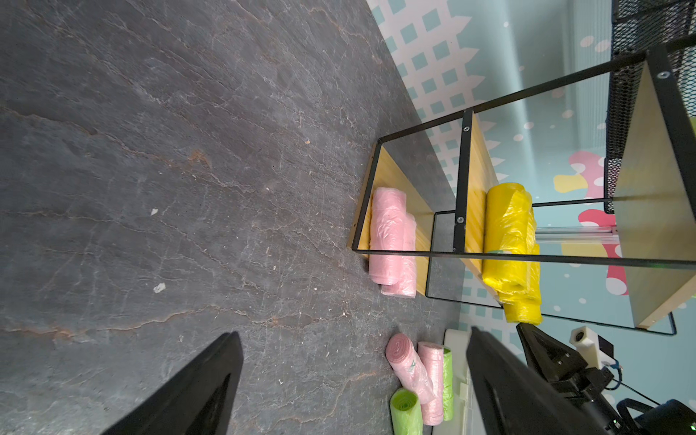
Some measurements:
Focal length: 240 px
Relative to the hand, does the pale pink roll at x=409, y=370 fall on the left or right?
Right.
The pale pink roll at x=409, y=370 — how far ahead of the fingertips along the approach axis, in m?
0.197 m.
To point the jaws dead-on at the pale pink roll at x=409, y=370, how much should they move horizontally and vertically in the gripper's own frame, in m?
0.102 m right, then 0.334 m down.
